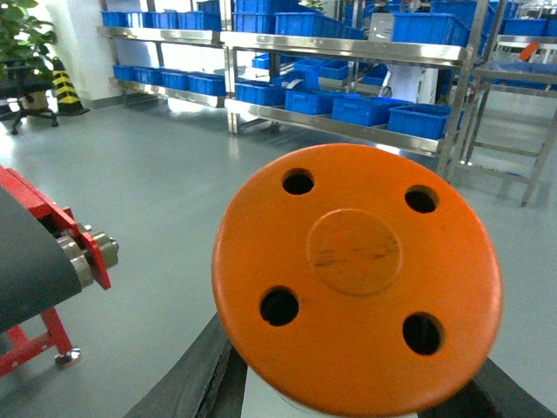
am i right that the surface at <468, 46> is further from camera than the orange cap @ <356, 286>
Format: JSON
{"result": true}
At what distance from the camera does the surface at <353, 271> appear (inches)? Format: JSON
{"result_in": 2.9}
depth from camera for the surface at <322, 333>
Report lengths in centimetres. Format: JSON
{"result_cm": 7.3}
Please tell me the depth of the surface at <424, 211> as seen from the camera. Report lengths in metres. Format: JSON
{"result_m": 0.076}
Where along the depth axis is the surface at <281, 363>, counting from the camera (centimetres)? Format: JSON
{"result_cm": 7.0}
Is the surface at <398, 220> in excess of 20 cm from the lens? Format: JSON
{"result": false}
